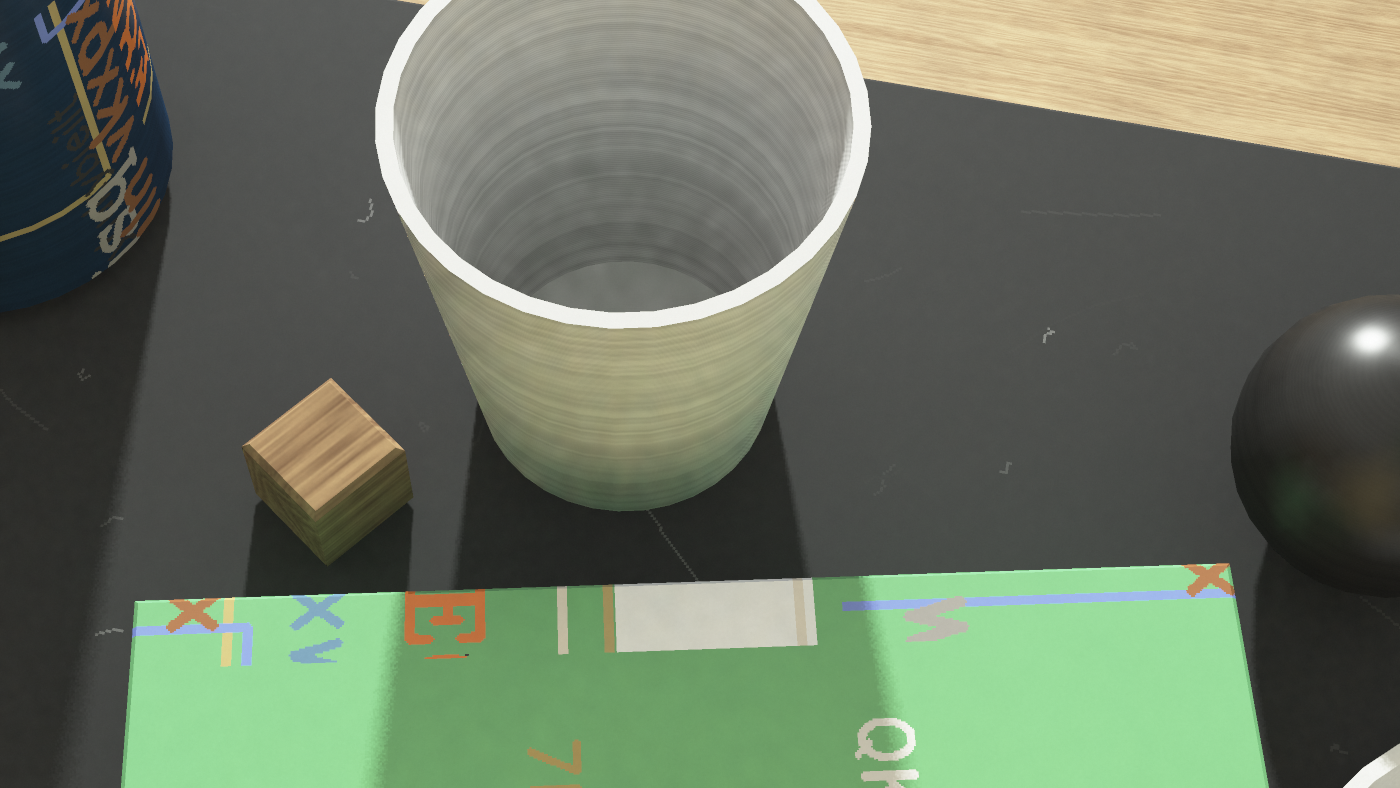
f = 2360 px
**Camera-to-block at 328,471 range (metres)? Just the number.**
0.441

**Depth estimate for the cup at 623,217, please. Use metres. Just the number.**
0.476

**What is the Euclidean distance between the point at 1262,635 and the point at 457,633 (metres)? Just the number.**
0.157

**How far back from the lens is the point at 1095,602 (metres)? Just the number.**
0.417

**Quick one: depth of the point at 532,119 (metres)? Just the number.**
0.446

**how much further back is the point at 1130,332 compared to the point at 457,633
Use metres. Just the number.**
0.075

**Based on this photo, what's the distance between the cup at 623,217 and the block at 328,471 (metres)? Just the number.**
0.082

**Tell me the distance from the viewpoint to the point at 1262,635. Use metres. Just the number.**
0.453

